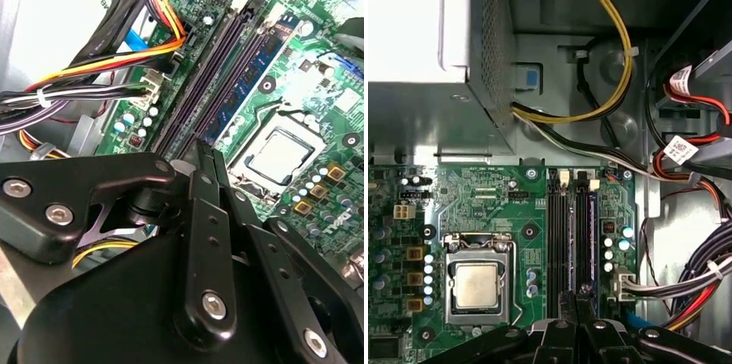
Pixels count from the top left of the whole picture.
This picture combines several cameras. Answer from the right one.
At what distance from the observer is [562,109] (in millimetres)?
241

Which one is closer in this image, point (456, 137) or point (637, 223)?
point (456, 137)

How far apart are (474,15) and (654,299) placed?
0.591 feet

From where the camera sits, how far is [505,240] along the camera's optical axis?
0.22 m

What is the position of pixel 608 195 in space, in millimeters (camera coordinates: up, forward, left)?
(-10, 228, -45)

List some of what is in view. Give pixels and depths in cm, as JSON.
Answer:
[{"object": "blue ram stick", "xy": [593, 228], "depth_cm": 21.1}, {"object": "processor socket", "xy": [478, 284], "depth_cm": 21.5}]

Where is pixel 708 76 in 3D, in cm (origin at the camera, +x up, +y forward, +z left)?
(6.1, 17.0, -9.1)

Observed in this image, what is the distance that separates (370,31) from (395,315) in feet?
0.66

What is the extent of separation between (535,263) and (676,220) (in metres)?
0.12

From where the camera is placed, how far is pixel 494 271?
216 millimetres

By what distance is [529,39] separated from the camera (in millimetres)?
243

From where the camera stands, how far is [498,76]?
0.486 ft

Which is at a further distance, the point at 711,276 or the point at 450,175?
the point at 450,175

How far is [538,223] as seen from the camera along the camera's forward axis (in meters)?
0.23

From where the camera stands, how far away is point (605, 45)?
0.24 m

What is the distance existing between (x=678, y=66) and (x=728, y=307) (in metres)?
0.20

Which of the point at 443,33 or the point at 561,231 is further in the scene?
the point at 561,231

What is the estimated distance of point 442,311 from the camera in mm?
219
